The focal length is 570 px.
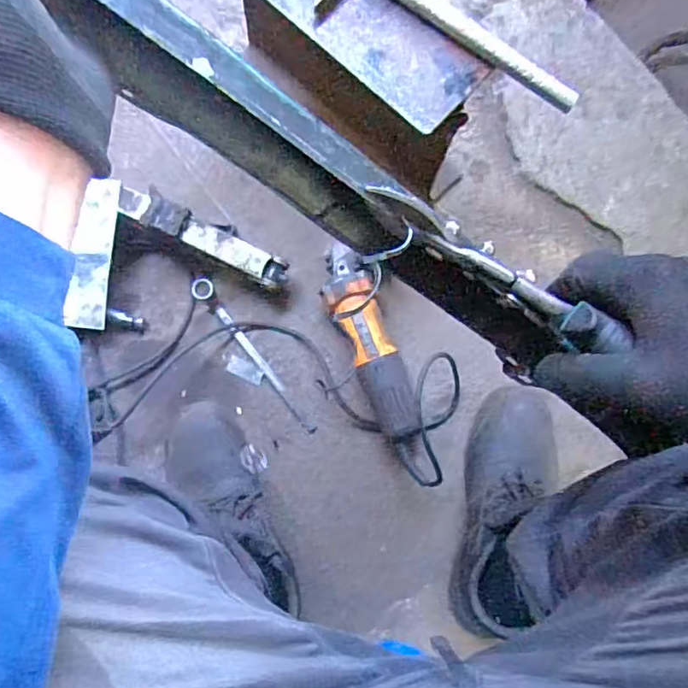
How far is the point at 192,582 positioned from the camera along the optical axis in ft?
1.137

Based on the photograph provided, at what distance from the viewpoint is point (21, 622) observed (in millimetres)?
234

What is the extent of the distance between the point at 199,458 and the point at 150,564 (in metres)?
0.383

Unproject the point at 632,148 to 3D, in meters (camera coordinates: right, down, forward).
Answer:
(0.409, -0.279, 0.838)

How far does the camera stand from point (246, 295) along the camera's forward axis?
2.551ft

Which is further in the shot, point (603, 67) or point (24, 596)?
point (603, 67)

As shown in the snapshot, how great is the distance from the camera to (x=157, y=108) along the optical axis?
0.336 meters

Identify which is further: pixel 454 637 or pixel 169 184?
pixel 169 184

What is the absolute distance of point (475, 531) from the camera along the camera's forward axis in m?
0.686

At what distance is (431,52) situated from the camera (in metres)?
0.585

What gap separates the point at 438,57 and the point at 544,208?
12.74 inches

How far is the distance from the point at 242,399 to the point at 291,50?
477mm

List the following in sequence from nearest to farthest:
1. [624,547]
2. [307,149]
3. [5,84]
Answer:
[5,84], [307,149], [624,547]

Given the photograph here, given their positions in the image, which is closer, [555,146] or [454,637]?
[454,637]

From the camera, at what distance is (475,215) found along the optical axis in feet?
2.754

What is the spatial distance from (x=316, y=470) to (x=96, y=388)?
0.309m

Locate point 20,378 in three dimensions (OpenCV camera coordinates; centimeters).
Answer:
(-12.9, 1.4, 22.4)

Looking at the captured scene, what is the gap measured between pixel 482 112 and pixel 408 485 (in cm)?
54.3

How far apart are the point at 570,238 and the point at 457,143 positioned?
0.212 m

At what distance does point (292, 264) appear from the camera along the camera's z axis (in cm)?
78.7

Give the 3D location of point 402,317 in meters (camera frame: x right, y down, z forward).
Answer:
(0.079, -0.037, 0.791)

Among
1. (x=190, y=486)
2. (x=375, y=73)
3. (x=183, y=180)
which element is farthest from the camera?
(x=183, y=180)

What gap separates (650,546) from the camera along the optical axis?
1.347 feet
